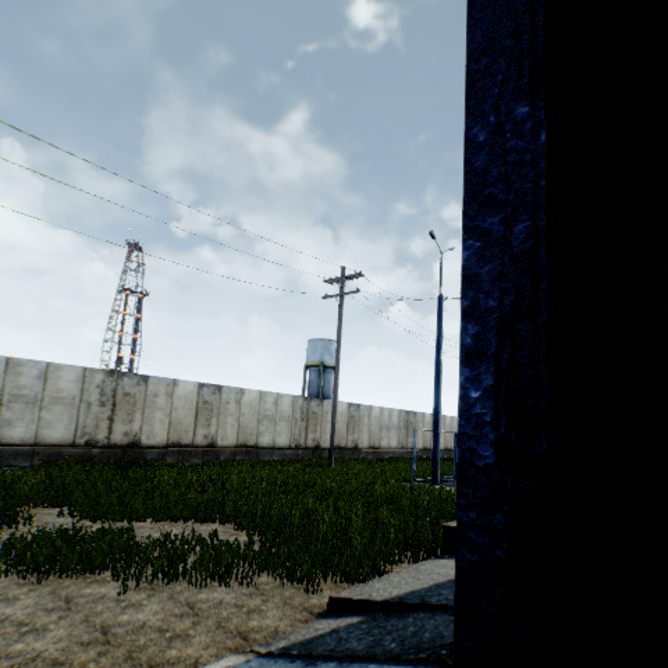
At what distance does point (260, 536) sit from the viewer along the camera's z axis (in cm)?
850

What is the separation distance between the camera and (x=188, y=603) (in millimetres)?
5178

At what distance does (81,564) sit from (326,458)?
18.8 m

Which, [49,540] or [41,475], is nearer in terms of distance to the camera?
[49,540]

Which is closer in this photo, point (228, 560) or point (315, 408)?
point (228, 560)

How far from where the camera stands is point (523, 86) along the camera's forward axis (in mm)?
1233

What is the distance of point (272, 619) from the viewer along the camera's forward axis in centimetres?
490

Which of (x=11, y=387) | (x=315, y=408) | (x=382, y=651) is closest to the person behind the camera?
(x=382, y=651)

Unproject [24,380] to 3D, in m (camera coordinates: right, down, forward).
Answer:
(-10.54, 1.63, 14.92)

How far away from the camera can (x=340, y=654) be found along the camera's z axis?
3507 millimetres

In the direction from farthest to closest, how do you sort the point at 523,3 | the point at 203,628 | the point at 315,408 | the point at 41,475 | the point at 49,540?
1. the point at 315,408
2. the point at 41,475
3. the point at 49,540
4. the point at 203,628
5. the point at 523,3

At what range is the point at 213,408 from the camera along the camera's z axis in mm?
20539

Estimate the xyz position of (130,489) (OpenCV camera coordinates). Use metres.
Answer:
(-5.40, 4.15, 11.52)

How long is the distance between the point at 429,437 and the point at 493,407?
3640 cm

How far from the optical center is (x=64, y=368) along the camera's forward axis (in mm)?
15905

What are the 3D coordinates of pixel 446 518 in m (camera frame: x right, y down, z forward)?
(2.75, 4.54, 10.71)

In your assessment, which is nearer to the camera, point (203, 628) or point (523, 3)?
point (523, 3)

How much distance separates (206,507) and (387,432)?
75.0 feet

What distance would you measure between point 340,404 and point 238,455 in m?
8.19

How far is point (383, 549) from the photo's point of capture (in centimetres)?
747

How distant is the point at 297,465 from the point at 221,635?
13880mm

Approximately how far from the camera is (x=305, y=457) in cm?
2479

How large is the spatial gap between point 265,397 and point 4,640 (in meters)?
19.0
